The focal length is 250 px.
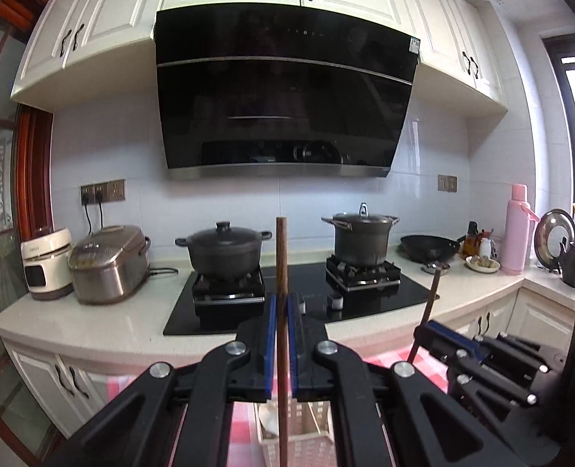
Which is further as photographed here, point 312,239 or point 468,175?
point 468,175

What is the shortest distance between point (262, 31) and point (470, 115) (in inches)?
51.58

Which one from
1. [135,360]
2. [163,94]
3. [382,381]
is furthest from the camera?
[163,94]

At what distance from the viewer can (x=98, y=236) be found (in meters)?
0.650

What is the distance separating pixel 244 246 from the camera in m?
0.672

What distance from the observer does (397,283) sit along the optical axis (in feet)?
2.536

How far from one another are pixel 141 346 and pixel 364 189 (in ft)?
3.467

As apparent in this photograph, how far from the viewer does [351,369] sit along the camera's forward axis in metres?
0.065

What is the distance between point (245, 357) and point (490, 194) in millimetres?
1613

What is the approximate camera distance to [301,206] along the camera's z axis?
1.058m

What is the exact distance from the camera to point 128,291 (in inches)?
26.02

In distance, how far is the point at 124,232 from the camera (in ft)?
2.366

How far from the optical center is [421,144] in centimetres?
112.2

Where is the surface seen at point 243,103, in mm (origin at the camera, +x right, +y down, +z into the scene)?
(-140, -424, 715)

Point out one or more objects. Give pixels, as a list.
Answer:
- white basket (303,452)

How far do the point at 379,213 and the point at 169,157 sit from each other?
0.955m

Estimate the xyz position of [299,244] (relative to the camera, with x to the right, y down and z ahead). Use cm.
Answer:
(5.1, 4.9, 108.8)
